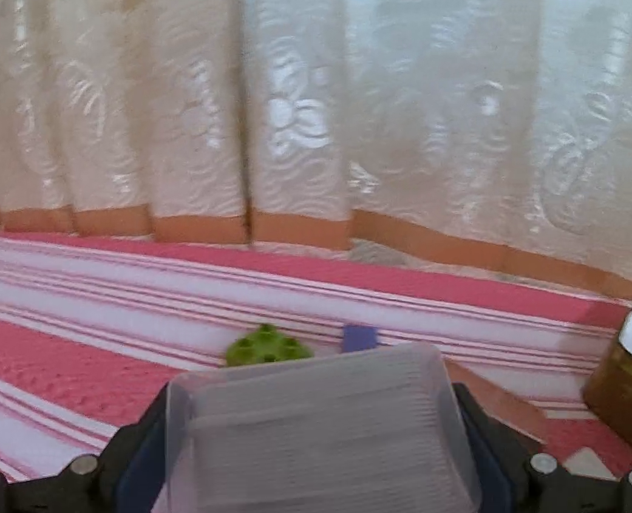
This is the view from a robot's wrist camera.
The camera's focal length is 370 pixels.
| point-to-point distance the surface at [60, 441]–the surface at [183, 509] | 126 mm. |
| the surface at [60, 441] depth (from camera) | 141 mm. |
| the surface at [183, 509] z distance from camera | 72 mm. |
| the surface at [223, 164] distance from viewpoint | 295 mm. |
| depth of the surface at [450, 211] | 316 mm. |
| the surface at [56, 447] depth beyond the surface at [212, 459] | 57 mm. |
